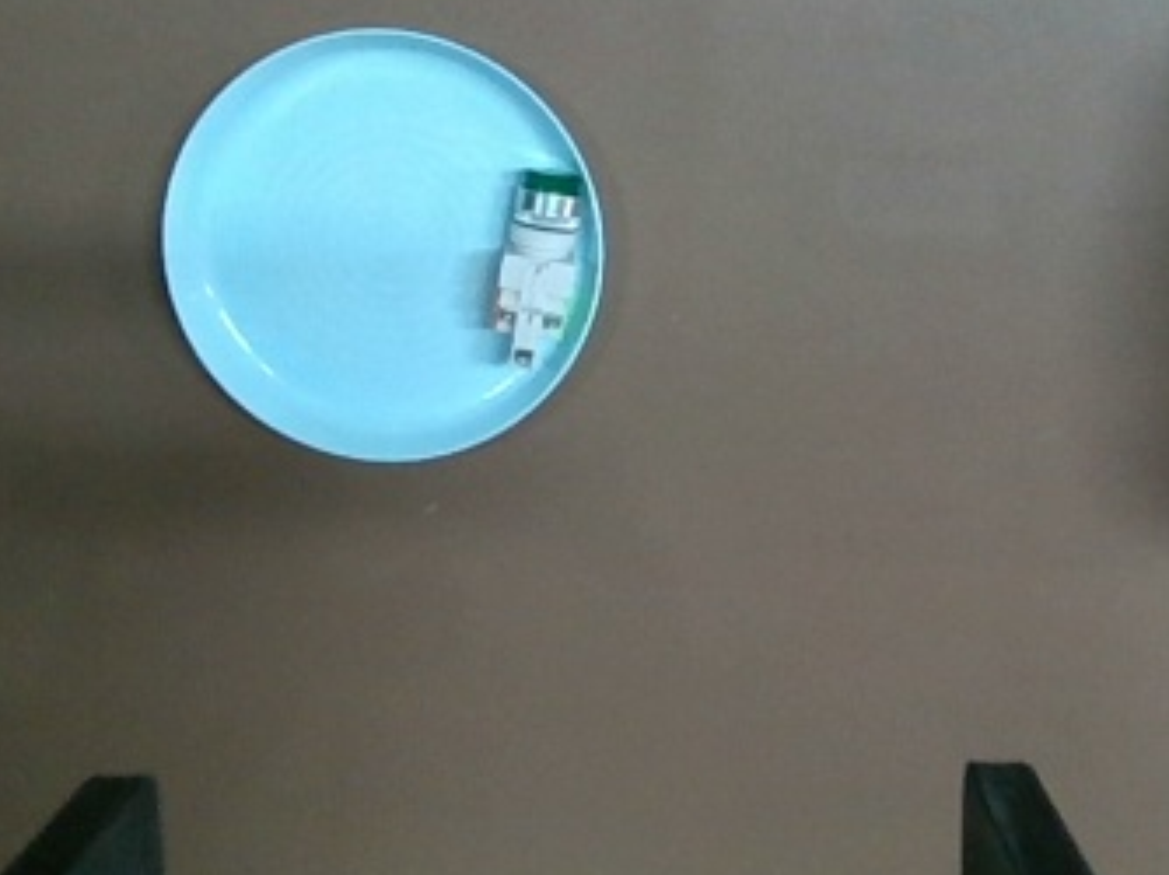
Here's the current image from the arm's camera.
* **the light blue plate real width:** 0.185 m
* **depth to the light blue plate:** 0.581 m
